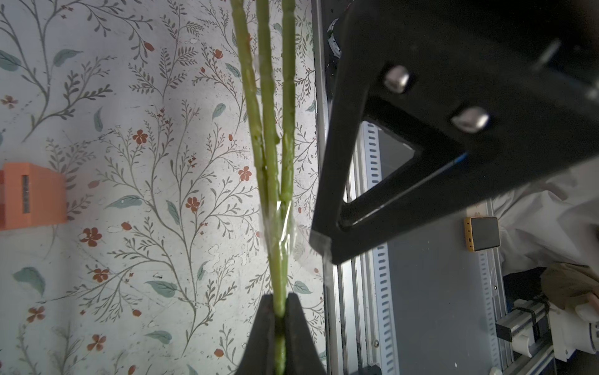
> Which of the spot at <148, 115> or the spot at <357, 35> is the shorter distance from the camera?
The spot at <357, 35>.
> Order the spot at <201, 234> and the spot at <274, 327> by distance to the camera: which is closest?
The spot at <274, 327>.
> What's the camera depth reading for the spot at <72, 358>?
Approx. 18.9 cm.
